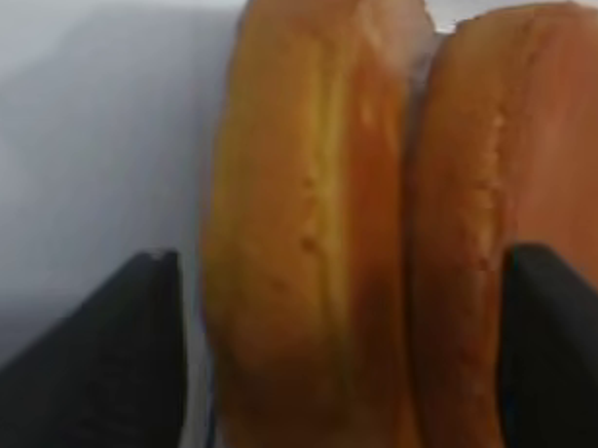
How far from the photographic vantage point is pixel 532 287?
10.5 centimetres

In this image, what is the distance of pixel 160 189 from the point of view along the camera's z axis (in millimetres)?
198

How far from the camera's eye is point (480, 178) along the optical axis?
5.19 inches

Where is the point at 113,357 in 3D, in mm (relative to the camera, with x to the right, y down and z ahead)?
(-17, 12, 93)

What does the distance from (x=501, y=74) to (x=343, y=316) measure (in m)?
0.047

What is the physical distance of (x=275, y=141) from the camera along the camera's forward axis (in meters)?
0.116

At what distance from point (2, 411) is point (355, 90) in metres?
0.061

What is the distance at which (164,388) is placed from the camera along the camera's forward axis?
0.366 feet

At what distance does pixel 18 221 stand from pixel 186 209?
3.3 cm

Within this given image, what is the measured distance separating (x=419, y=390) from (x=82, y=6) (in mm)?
107

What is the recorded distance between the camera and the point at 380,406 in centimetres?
12.4

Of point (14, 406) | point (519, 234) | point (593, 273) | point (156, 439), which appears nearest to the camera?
point (14, 406)

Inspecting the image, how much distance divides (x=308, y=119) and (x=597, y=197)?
6.2 centimetres

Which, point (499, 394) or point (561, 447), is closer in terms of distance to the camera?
point (561, 447)

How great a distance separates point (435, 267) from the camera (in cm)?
13.2

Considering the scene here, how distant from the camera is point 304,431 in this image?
0.120 metres

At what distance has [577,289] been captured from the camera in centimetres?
10.4

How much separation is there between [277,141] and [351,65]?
1.6cm

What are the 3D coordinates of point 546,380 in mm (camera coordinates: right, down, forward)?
(26, 16, 102)

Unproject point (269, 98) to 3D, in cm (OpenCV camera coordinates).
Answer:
(-0.4, -1.6, 11.9)

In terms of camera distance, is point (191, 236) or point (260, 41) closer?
point (260, 41)

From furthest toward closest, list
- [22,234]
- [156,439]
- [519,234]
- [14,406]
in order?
[22,234] > [519,234] > [156,439] > [14,406]
